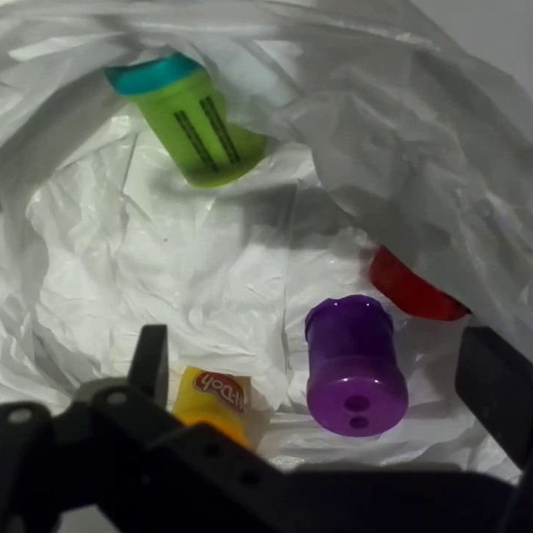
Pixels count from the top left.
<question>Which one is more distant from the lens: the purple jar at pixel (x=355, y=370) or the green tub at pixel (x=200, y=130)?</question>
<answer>The purple jar</answer>
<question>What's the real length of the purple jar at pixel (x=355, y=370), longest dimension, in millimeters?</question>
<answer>69 mm</answer>
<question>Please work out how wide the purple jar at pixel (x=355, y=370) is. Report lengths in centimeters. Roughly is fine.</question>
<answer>4 cm</answer>
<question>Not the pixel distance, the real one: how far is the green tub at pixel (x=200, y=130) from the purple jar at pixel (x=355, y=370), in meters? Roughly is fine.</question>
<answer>0.13 m</answer>
